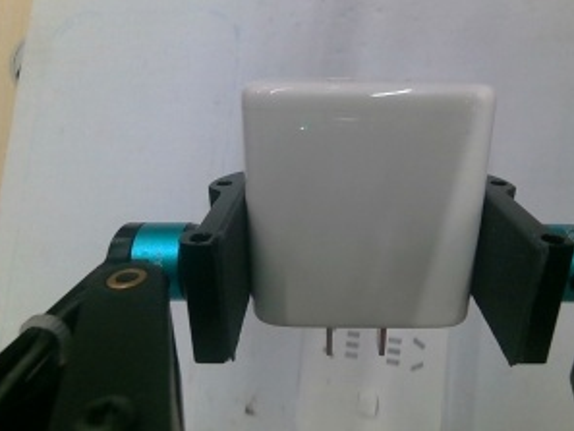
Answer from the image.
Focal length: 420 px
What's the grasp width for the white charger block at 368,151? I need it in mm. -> Somewhere near 49 mm.
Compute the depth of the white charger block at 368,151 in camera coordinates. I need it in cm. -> About 8.3 cm from the camera.
